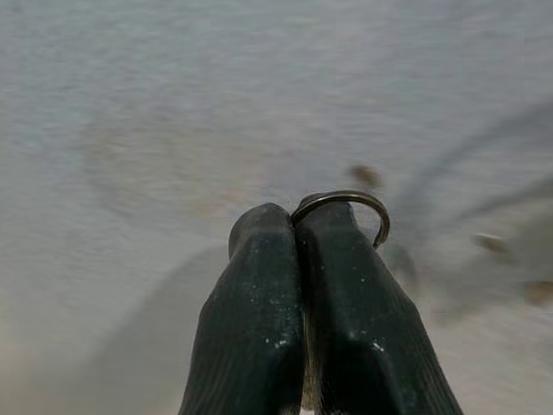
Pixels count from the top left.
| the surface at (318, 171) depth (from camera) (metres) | 0.098 |
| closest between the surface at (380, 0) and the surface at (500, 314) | surface at (380, 0) |
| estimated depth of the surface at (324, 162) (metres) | 0.097 |
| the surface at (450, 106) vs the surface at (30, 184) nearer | surface at (450, 106) |
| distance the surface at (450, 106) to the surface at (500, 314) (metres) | 0.063 |
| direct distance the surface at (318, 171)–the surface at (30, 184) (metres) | 0.100 |
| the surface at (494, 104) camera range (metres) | 0.082 |
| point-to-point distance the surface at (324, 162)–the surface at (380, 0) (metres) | 0.037 |
